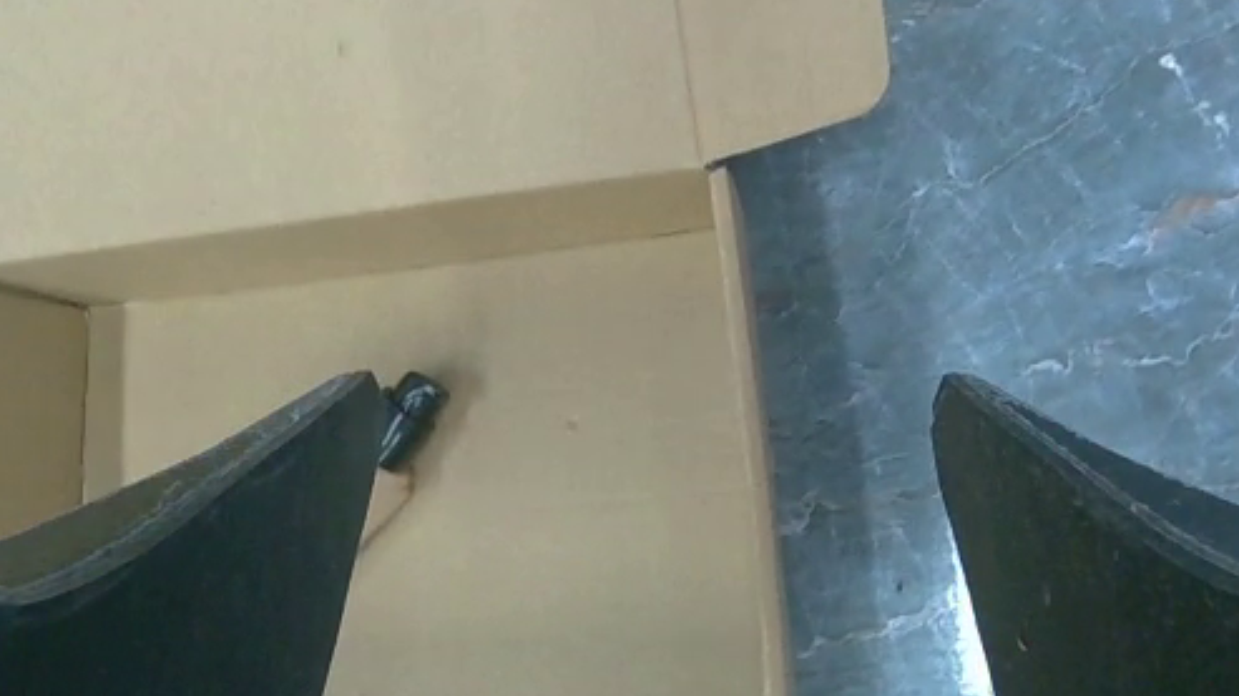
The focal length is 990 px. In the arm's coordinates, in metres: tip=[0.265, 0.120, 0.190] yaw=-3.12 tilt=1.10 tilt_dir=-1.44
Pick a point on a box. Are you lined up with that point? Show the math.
Box: pixel (338, 8)
Where the gripper would land, going straight down: (753, 437)
Gap right in the picture ≈ -0.111 m
Gap up in the picture ≈ 0.121 m
Picture right, in the arm's axes = (cos(yaw), sin(yaw)) = (cos(-3.12), sin(-3.12)) = (-1.000, -0.022)
Picture up, in the arm's axes = (-sin(yaw), cos(yaw)) = (0.022, -1.000)
Move = gap right × picture right + gap up × picture up = -0.111 × (-1.000, -0.022) + 0.121 × (0.022, -1.000) = (0.114, -0.119) m
New position = tip + move = (0.265, 0.120) + (0.114, -0.119) = (0.379, 0.001) m
Distance to move = √(0.114² + (-0.119)²) = 0.165 m
Lined up (within 0.02 m)? 0.165 ≥ 0.02, so no
